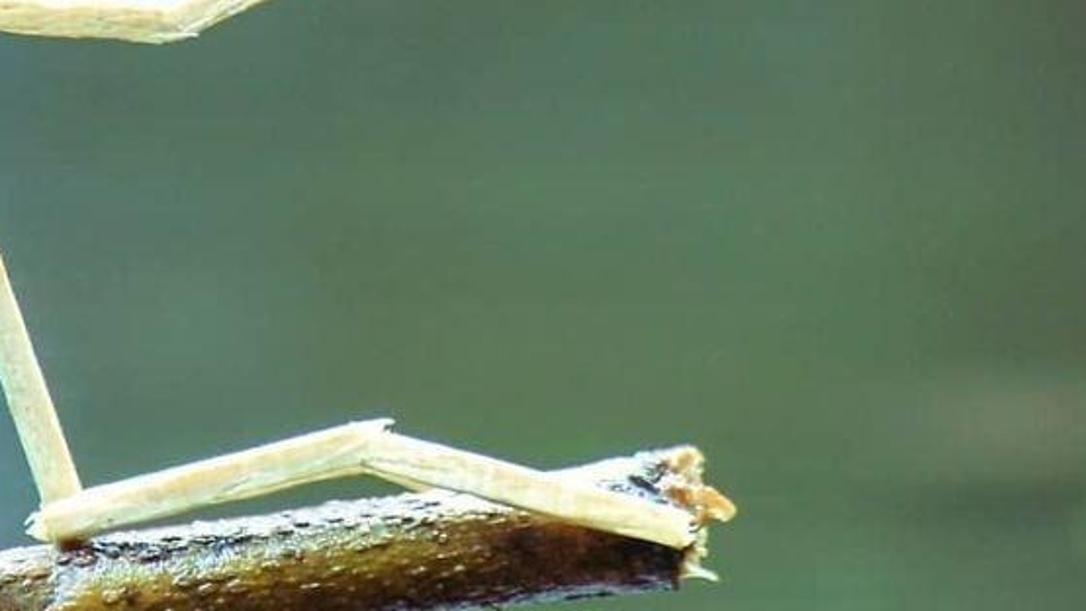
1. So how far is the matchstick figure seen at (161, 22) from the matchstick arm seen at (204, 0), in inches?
About 0.1 in.
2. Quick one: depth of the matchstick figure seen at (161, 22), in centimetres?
About 26.2 cm.
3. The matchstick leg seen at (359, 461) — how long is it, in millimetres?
About 37 mm.
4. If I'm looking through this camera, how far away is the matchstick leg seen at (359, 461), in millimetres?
About 262 mm.
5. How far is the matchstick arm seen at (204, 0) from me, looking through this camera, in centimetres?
About 26.2 cm.
